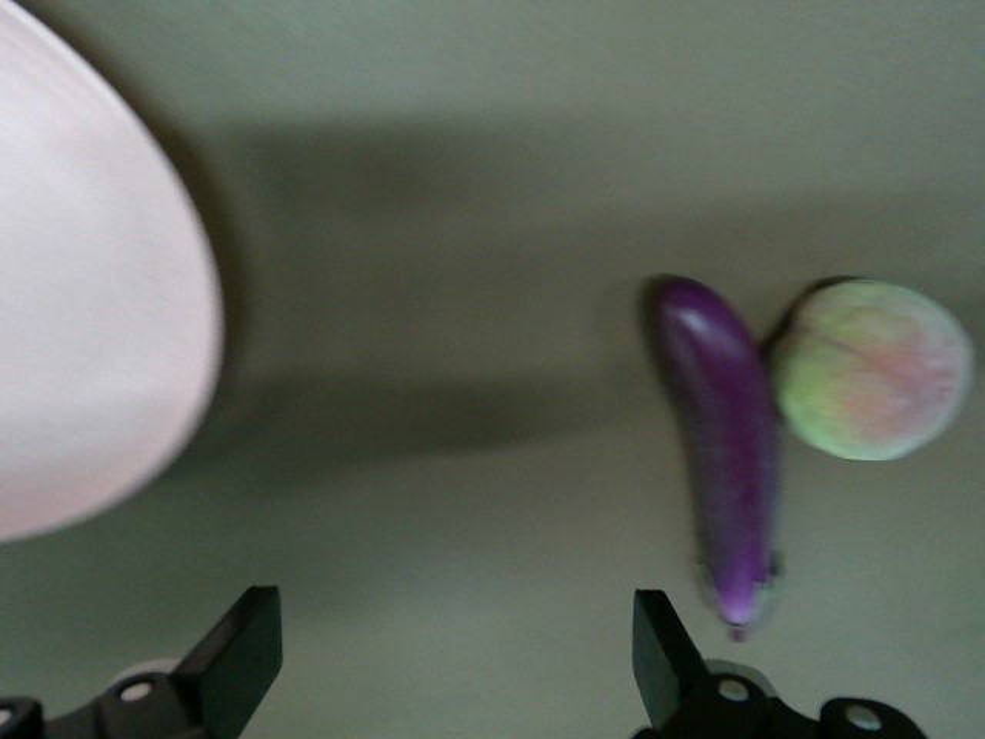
> Given the gripper's current pointing direction, how far ahead of the fingertips is the purple eggplant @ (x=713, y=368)? [metres]
0.087 m
> Test item: indicate whether the purple eggplant is located left or right of the gripper.
Right
